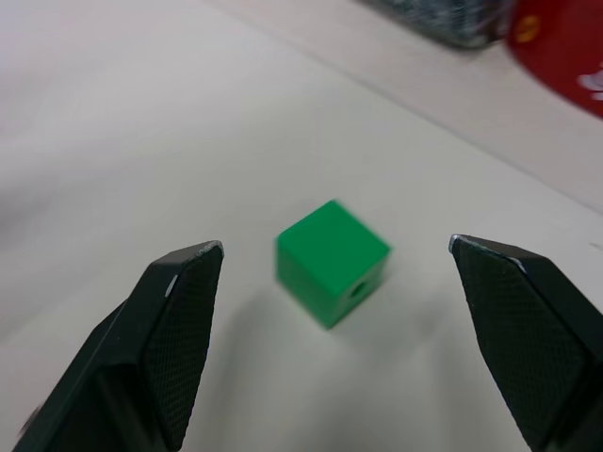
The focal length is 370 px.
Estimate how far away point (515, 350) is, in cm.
7.4
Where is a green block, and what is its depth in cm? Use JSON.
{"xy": [333, 262], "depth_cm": 12.6}
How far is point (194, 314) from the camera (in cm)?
7.9
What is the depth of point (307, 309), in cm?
14.5
